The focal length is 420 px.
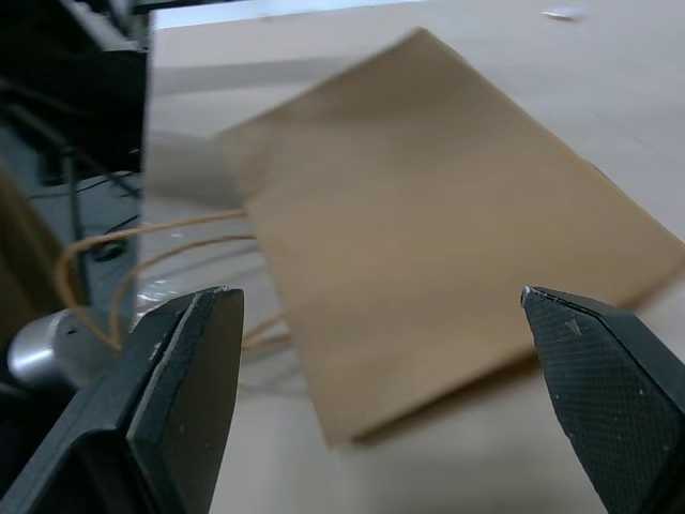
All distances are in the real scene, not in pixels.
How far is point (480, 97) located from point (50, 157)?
1.021 metres

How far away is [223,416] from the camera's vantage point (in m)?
0.079

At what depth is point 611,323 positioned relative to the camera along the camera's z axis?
7.2cm

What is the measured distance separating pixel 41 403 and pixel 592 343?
1.212 feet

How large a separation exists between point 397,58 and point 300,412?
197mm

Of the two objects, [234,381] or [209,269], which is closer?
[234,381]

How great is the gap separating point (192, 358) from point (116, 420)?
14 millimetres

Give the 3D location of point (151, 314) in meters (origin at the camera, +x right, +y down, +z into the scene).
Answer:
(-0.032, 0.010, 0.073)

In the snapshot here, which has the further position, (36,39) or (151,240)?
(36,39)

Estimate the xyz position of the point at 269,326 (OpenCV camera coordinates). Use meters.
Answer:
(-0.032, 0.033, 0.198)

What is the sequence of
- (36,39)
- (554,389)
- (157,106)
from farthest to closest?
(36,39)
(157,106)
(554,389)

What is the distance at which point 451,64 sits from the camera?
0.225 meters

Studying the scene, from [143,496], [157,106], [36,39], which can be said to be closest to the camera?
[143,496]

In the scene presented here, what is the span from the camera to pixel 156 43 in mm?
505

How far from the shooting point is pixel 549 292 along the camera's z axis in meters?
0.092

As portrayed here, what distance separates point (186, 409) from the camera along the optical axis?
2.43 inches

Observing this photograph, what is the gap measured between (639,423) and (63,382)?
1.176 feet

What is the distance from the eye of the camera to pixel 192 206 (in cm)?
27.4

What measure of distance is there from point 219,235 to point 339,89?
11.0cm

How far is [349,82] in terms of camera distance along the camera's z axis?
0.244 meters

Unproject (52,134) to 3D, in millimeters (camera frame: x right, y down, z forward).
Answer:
(-589, -253, 867)

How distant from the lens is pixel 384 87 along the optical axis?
0.234 metres

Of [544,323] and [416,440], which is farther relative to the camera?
[416,440]
